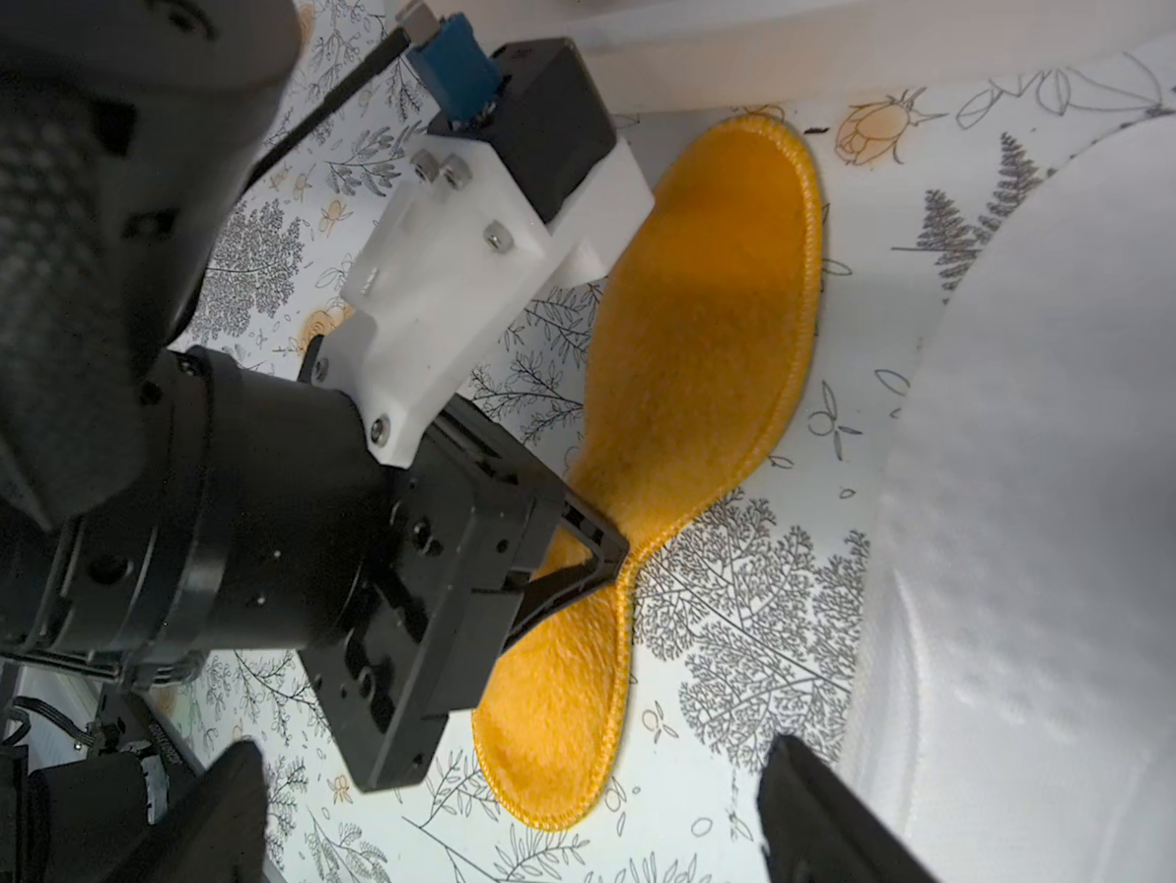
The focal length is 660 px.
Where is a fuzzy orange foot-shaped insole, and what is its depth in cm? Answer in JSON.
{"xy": [711, 296], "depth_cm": 20.9}
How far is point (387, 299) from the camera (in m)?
0.146
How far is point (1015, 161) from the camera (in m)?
0.166
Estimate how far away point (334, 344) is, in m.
0.152
